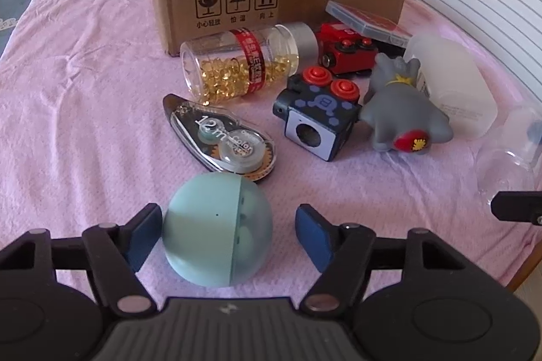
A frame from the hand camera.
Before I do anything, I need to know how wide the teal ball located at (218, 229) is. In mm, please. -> Approx. 47 millimetres
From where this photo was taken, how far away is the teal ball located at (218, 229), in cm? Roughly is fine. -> Approx. 13 centimetres
